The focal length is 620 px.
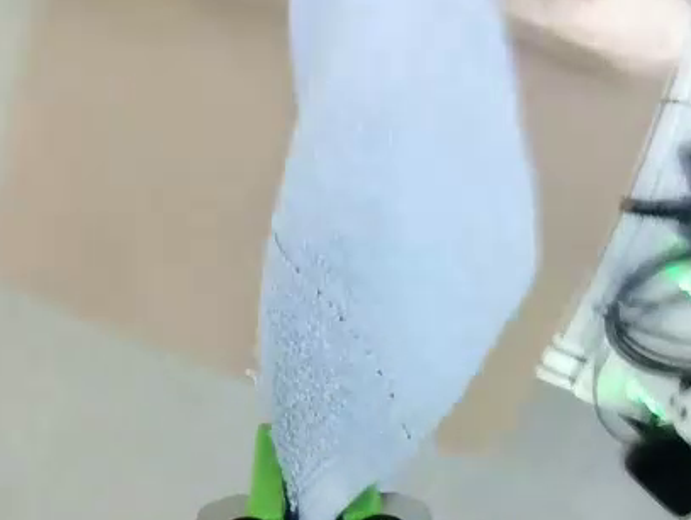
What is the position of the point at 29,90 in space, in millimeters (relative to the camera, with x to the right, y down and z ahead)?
(-309, -173, 540)

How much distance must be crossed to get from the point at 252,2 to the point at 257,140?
126mm

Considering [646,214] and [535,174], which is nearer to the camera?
[535,174]

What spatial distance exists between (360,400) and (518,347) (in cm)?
48.8

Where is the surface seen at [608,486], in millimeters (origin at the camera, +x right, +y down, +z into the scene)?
(765, 632, 1571)

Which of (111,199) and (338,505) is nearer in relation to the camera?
(338,505)

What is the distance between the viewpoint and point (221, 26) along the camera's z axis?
519 mm

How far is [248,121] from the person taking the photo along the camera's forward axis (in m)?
0.54

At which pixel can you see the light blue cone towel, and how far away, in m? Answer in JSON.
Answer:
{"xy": [393, 225], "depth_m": 0.156}

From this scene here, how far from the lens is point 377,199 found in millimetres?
157

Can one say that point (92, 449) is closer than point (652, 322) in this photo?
No

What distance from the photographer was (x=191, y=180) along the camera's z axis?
560 millimetres

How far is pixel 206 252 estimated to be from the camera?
580 mm

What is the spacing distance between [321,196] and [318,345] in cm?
3.9

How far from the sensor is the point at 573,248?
559 millimetres

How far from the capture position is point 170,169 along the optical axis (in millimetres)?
557

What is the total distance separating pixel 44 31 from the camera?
52.3 centimetres

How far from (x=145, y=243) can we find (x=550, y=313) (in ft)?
1.32
